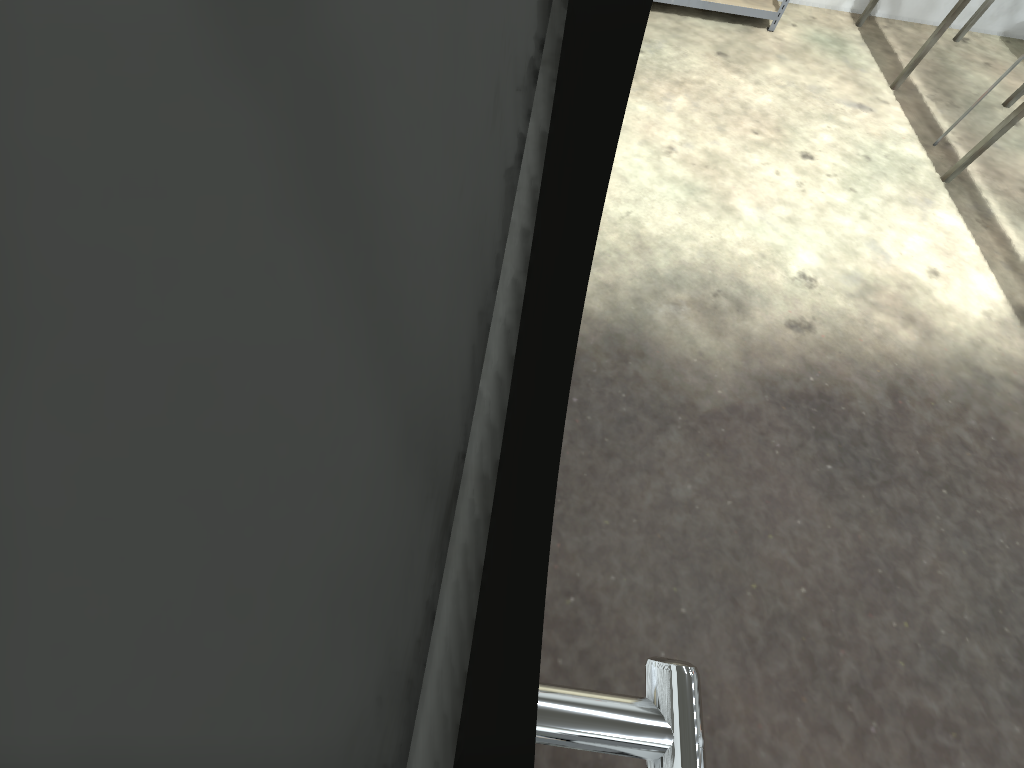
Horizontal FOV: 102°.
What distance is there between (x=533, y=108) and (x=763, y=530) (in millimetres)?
2114

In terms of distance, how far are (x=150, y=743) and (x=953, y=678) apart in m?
1.671

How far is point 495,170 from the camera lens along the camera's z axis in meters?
0.868

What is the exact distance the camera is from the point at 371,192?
242 mm

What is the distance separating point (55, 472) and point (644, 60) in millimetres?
3107

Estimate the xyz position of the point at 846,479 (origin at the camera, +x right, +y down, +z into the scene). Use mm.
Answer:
(1039, 297, 1283)

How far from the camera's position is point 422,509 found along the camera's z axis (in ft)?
1.948

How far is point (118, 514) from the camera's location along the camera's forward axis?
109 millimetres

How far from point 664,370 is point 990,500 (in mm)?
1057

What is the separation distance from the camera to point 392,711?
1.965 ft

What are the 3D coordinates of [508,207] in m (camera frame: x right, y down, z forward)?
(-0.012, -0.616, 1.442)

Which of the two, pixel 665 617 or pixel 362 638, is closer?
pixel 362 638

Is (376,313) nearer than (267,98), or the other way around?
(267,98)

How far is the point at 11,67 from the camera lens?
74 mm

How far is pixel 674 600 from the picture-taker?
108.8 centimetres

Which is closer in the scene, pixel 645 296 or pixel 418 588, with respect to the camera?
pixel 418 588

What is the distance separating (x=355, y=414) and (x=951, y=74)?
419.0 cm

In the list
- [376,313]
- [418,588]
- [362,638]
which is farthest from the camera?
[418,588]

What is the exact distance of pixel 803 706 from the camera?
100.1cm

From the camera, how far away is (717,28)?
265.6cm

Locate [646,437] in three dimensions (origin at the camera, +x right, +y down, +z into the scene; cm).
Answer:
(42.3, 16.8, 129.8)

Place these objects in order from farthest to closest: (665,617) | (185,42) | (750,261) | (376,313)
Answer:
1. (750,261)
2. (665,617)
3. (376,313)
4. (185,42)

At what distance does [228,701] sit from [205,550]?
0.266 ft
